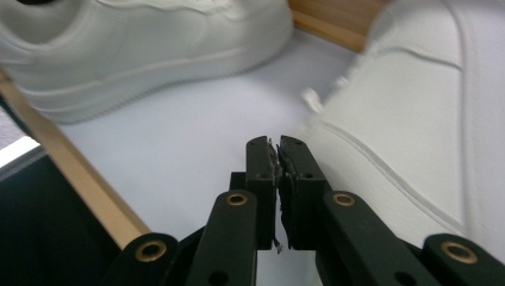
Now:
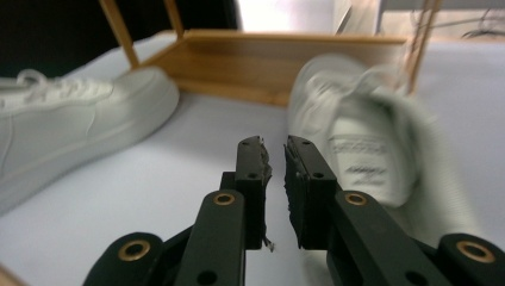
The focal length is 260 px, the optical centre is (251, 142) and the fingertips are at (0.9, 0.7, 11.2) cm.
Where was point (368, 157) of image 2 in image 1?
out of view
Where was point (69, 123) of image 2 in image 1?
[180, 31]
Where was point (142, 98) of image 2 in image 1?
[257, 22]
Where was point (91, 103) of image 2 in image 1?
[207, 13]
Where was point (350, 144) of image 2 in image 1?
out of view
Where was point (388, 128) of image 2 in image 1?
out of view
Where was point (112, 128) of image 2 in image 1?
[220, 50]
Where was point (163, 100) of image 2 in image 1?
[276, 31]
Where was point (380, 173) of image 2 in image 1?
out of view
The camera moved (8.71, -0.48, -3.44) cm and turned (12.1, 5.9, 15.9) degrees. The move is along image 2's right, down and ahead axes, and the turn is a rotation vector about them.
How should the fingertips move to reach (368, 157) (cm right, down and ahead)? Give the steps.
Match in image 1: out of view, so can't triangulate
Depth by eye: about 16.7 cm
Right of the camera = (x - centre x) * depth / focal length = (368 - 251) * 16.7 / 260 = 7.5 cm
Down from the camera = (y - centre y) * depth / focal length = (157 - 142) * 16.7 / 260 = 1.0 cm
Offset = (right, down, depth) - fingertips = (7.5, 1.0, 16.7) - (0.9, 0.7, 11.2) = (6.6, 0.3, 5.5) cm
Between the fingers? no
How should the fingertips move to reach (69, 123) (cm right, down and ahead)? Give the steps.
Match in image 1: (180, 31)
Lens distortion: small
Corrected for the turn = (180, 31) rotated by (-12.1, -5.9, -15.9) degrees = (135, 114)
Shift in x = 135 - 69 = 66 px
Pixels from centre = 135 - 251 = -116 px
Depth = (focal length * move right - pixels from centre * move ahead) / shift = (260 * 8.71 - (-116) * (-3.44)) / 66 = (2264.6 - 399.04) / 66 = 1865.56 / 66 = 28.3 cm
Right of the camera: about -20.1 cm
Down from the camera: about -2.1 cm
Offset = (right, down, depth) - fingertips = (-20.1, -2.1, 28.3) - (0.9, 0.7, 11.2) = (-21.0, -2.8, 17.1) cm
Between the fingers? no
